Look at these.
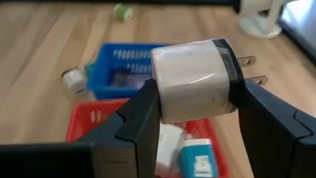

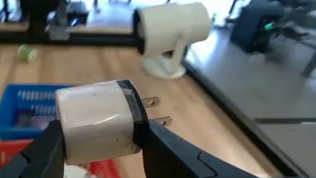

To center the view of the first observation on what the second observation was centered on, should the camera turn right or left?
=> Right.
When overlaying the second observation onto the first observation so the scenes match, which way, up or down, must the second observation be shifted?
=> Up.
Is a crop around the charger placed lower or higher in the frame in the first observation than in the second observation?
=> Higher.
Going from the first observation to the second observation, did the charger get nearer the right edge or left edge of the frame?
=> Left edge.
